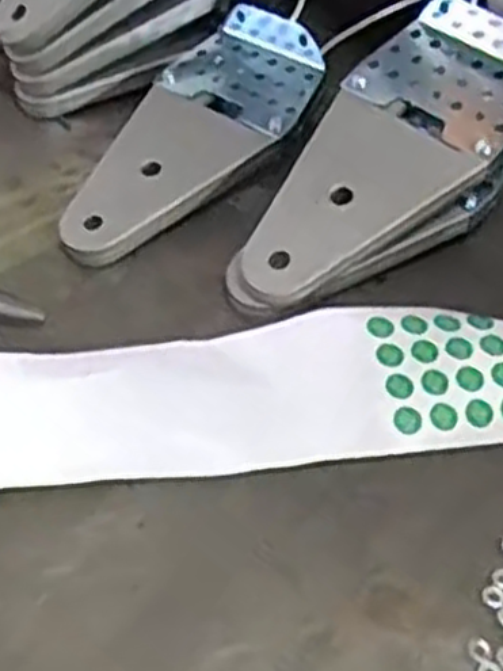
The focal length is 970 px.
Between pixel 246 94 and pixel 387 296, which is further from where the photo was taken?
pixel 246 94

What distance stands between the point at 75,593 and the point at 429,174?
201 millimetres

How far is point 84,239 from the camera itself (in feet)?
1.288

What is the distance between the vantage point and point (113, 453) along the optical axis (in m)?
0.338

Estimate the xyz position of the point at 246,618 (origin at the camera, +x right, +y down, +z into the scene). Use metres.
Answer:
(-0.002, 0.089, 0.308)

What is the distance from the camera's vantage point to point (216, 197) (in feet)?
1.365

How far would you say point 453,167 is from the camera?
37.7 cm

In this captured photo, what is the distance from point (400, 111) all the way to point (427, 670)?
214 mm

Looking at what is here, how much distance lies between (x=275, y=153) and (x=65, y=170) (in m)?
0.095

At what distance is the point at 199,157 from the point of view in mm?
411

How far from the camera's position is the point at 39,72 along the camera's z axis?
0.442m

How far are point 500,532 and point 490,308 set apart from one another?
9.6cm

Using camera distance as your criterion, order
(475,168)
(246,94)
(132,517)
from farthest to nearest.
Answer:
(246,94) > (475,168) > (132,517)

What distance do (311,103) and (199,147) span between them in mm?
53

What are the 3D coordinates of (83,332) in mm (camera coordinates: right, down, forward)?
(-66, -1, 377)

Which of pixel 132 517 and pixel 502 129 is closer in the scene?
pixel 132 517

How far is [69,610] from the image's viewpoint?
0.306m

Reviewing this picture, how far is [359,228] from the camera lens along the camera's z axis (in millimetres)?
375

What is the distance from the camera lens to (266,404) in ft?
1.158

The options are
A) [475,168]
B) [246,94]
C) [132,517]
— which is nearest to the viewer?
[132,517]

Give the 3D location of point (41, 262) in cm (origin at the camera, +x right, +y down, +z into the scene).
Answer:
(-8.6, -3.0, 39.1)

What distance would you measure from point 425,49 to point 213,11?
4.22 inches
